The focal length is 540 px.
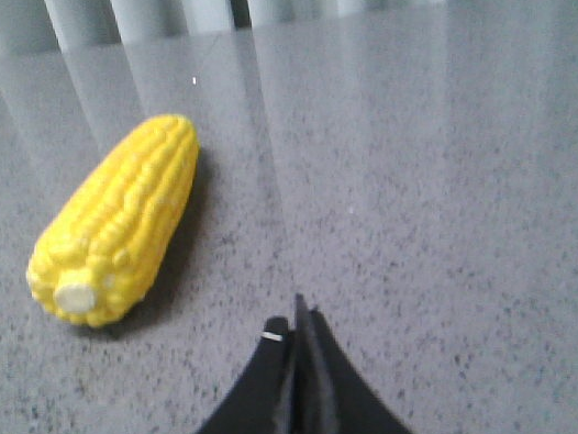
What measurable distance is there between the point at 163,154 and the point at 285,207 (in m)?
0.07

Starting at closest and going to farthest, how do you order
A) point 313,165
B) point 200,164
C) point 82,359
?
point 82,359
point 313,165
point 200,164

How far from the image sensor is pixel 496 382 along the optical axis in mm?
183

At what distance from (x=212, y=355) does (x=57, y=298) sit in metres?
0.06

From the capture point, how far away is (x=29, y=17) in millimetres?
724

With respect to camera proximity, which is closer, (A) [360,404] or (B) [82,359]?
(A) [360,404]

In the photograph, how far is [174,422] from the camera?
18.7 centimetres

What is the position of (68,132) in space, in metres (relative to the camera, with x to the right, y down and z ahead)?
(-0.184, -0.071, 0.453)

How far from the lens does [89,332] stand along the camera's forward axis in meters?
0.23

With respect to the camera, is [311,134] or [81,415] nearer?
[81,415]

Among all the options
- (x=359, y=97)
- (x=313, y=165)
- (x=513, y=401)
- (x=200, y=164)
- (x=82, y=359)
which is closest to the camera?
(x=513, y=401)

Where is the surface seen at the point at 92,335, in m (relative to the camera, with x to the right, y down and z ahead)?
(-0.083, 0.050, 0.232)

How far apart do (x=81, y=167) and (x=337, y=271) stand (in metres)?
0.23

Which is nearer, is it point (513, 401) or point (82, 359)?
point (513, 401)

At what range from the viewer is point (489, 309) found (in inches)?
8.36

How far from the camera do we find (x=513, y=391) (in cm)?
18.0

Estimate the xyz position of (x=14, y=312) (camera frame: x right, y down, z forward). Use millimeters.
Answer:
(-127, 44, 253)

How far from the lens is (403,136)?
0.36 m

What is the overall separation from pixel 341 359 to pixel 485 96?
351 millimetres

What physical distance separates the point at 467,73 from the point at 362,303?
0.29m

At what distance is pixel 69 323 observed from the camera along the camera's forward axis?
0.789ft

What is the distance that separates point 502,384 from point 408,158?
17.3 cm

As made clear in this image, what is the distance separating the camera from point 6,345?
0.23 metres
